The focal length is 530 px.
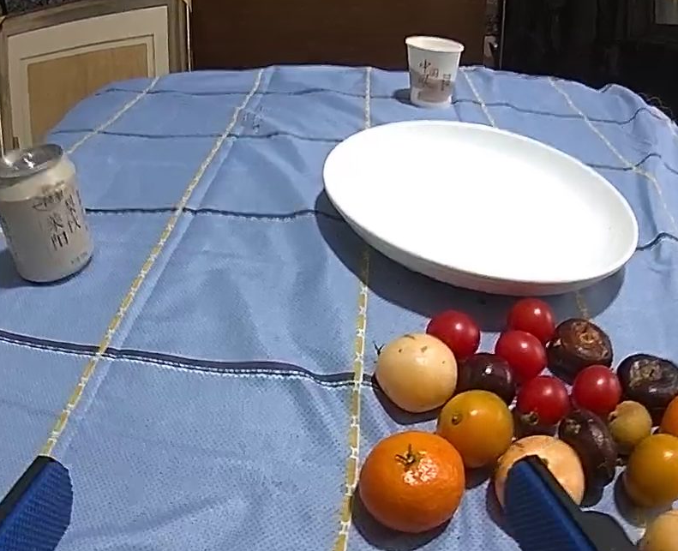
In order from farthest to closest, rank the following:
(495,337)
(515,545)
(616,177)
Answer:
(616,177) → (495,337) → (515,545)

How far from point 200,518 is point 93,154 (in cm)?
43.7

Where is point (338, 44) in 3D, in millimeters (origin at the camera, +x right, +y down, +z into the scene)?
(9, -648, 1380)

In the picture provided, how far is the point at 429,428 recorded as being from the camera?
263 mm

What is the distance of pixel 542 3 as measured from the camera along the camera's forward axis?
1.242 m

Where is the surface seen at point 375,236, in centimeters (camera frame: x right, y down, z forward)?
(2.3, -2.5, 33.8)

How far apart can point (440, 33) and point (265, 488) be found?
4.665 ft

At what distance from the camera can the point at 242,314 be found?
32.8 centimetres

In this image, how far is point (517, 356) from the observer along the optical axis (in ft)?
0.921

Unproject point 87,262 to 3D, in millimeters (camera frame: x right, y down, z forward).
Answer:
(-192, -12, 371)

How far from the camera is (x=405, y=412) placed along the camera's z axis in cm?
27.0

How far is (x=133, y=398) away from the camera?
270 millimetres

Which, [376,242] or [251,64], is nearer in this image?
[376,242]

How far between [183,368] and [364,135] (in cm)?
28.0

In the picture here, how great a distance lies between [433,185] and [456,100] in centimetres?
27.6

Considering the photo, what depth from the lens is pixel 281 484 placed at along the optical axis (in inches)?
9.22

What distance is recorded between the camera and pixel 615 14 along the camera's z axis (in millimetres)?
1232

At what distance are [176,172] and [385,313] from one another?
27.0cm

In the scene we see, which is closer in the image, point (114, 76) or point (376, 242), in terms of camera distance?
point (376, 242)

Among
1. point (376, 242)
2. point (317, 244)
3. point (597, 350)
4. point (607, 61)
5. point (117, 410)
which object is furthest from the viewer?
point (607, 61)

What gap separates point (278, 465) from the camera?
0.242 m

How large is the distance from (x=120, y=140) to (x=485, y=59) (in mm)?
1188

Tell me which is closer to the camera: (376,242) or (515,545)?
(515,545)
